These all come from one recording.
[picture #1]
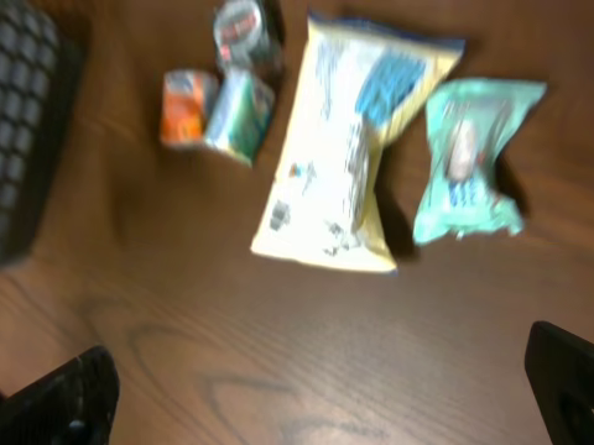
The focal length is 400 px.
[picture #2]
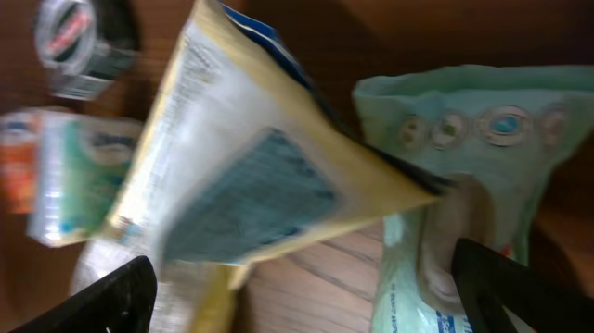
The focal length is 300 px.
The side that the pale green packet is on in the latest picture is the left.
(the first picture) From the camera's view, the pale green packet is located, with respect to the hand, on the right.
